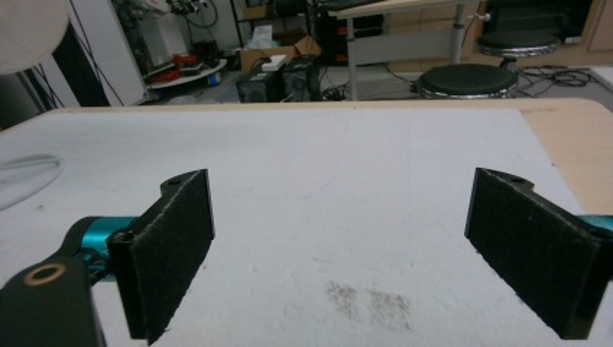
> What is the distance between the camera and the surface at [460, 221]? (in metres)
0.23 m
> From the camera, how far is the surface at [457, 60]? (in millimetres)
1776 mm
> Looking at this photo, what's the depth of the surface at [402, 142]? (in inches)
13 in
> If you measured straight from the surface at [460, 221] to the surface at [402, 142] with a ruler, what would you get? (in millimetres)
129 mm
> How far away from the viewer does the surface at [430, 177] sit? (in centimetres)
28 cm
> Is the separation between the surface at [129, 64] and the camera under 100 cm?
no
